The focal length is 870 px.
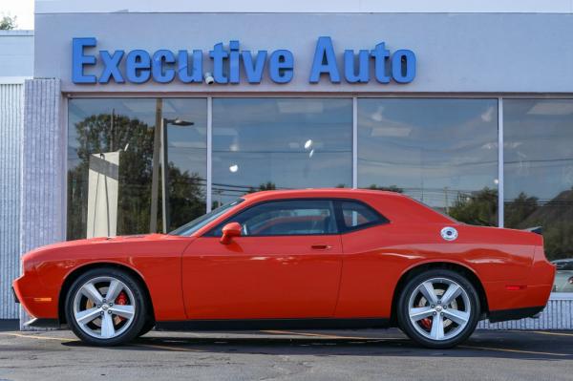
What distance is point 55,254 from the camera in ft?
25.3

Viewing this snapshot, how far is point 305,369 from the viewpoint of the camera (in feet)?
21.0

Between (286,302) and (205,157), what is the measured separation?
3724mm

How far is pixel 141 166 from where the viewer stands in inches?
433

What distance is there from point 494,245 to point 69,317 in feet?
12.4

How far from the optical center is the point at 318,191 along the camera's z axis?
8.08m

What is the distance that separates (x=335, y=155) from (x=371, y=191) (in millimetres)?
2862

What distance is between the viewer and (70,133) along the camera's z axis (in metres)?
11.0

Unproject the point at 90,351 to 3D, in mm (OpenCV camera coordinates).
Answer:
(-1649, 1356, 7324)

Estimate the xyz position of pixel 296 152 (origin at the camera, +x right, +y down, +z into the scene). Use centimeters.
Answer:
(13, -48, 1102)

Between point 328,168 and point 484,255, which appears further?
point 328,168

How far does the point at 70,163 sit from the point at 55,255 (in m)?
3.51

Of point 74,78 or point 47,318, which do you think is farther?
point 74,78

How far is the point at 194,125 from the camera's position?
1096 cm

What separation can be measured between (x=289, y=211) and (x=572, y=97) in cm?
491

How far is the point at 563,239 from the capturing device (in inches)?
425

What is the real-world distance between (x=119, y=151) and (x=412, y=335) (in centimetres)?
506

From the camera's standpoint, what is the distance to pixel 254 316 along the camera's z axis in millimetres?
7594

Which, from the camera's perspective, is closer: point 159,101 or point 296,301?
point 296,301

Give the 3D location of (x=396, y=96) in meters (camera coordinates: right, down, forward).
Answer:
(1.38, -1.17, 10.91)

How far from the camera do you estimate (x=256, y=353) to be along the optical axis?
7.28 meters
